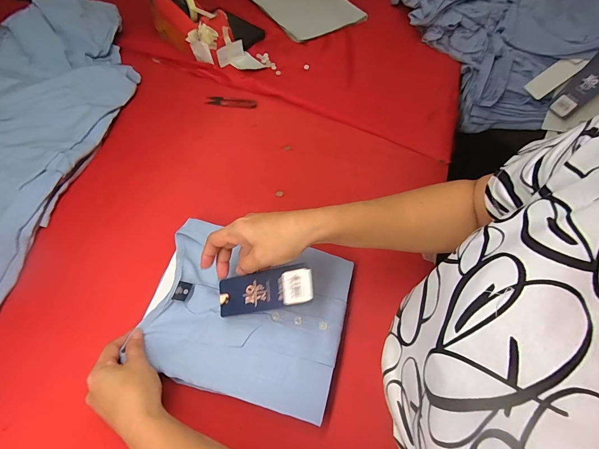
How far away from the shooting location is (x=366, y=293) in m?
0.441

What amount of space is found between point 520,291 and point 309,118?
485 millimetres

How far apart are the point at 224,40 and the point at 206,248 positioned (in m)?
0.513

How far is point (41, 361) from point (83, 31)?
2.046 ft

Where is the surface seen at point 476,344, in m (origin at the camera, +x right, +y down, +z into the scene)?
(0.127, 0.086, 0.227)

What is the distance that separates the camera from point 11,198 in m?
0.483

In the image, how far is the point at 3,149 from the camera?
518 mm

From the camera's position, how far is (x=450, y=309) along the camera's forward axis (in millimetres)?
254

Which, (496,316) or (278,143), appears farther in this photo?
(278,143)

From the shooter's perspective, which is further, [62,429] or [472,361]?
[62,429]

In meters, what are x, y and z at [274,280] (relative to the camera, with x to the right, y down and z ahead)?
(-0.029, 0.064, 0.363)

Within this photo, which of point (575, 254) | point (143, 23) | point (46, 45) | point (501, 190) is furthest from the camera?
point (143, 23)

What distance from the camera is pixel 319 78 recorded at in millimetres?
648

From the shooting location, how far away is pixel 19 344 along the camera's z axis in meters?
0.415

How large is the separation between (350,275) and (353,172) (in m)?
0.190

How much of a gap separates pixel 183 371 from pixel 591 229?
0.398 meters

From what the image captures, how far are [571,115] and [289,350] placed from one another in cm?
75.0

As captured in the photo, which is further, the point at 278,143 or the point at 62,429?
the point at 278,143

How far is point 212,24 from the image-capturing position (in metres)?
0.643

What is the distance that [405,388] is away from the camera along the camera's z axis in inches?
11.40

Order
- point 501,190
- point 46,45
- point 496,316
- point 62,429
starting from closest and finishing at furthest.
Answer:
1. point 496,316
2. point 501,190
3. point 62,429
4. point 46,45

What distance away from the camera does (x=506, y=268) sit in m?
0.221

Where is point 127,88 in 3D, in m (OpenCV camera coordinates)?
(-0.334, -0.264, 0.615)
